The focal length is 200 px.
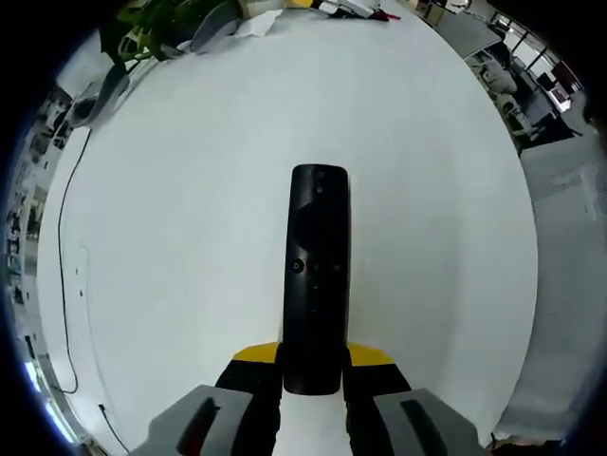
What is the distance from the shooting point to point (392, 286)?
5.10 inches

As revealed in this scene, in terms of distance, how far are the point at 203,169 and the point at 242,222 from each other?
0.204 feet

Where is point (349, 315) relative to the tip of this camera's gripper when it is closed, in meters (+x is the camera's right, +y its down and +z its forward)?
(0.026, -0.003, 0.002)

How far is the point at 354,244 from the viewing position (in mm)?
133

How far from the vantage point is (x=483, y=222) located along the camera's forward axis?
13.9 cm

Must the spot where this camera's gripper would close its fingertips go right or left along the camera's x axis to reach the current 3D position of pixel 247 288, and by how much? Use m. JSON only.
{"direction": "left", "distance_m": 0.042}

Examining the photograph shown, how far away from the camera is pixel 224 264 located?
0.129m

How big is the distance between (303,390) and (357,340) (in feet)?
0.169

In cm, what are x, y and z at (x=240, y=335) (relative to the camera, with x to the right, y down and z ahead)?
(-5.1, 6.4, 12.3)

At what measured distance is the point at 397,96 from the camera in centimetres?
15.6

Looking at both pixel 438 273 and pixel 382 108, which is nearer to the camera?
pixel 438 273

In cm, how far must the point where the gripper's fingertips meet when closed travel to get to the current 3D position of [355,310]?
3.1

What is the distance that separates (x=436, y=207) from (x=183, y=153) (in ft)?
0.739

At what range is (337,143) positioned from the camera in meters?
0.144

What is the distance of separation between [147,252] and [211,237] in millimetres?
70

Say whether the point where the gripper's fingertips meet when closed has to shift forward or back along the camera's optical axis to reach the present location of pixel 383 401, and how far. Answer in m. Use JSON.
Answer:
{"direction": "back", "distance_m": 0.074}

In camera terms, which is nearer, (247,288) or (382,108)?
(247,288)

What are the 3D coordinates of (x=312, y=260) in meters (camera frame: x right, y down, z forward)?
(-0.001, 0.009, 0.110)

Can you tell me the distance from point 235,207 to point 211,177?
37 mm

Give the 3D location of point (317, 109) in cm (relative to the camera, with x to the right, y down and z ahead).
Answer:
(0.3, -11.9, 14.9)

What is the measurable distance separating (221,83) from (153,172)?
126 mm

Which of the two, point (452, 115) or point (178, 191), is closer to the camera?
point (178, 191)

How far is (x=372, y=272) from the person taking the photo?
131 millimetres

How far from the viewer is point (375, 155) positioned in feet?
0.470

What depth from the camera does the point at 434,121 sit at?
0.153 metres
